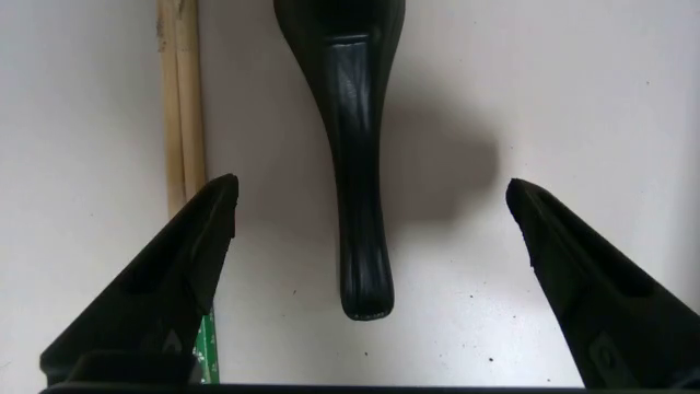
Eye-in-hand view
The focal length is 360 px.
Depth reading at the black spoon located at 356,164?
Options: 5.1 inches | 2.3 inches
5.1 inches
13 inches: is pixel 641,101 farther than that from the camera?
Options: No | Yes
No
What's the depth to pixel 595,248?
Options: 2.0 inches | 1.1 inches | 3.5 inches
3.5 inches
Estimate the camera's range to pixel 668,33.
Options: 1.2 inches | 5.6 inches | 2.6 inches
5.6 inches
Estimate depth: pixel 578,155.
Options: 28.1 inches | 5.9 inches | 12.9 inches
5.9 inches
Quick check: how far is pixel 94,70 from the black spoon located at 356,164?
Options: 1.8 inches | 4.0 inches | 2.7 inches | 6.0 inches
4.0 inches
